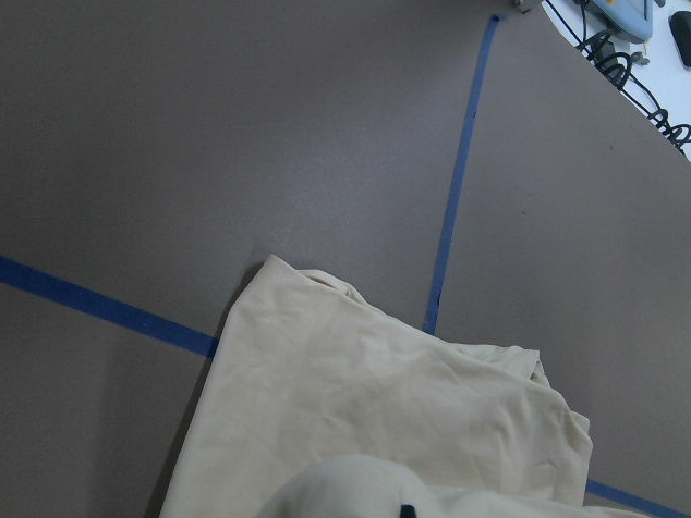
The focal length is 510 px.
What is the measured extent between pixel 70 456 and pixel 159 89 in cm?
17.8

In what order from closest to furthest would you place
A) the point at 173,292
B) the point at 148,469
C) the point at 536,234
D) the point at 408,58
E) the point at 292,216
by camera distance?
1. the point at 148,469
2. the point at 173,292
3. the point at 292,216
4. the point at 408,58
5. the point at 536,234

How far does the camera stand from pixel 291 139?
0.983 feet

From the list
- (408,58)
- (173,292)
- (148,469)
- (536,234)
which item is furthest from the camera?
(536,234)

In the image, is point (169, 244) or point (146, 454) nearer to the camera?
point (146, 454)

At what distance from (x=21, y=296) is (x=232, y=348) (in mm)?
92

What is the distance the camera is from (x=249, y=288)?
258 millimetres

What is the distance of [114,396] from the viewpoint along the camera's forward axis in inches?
8.76

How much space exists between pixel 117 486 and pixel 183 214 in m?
0.127

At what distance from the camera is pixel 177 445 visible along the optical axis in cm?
23.2

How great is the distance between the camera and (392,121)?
0.348 m

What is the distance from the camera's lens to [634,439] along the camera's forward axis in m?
0.434

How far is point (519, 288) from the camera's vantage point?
38.8cm

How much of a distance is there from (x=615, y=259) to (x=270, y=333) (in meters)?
0.363

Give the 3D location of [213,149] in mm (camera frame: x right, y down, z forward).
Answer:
(-71, -58, 271)

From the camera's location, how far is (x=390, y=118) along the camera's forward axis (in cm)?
34.7

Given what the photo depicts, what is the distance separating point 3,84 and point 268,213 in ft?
0.438

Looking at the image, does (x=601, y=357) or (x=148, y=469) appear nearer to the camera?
(x=148, y=469)

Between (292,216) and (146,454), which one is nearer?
(146,454)

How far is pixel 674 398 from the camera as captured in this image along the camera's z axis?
1.584 feet

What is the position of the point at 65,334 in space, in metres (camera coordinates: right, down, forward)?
(-0.120, 0.032, 0.217)

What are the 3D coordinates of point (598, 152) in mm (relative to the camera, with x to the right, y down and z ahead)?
(246, -103, 492)

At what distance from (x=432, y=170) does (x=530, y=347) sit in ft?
0.503
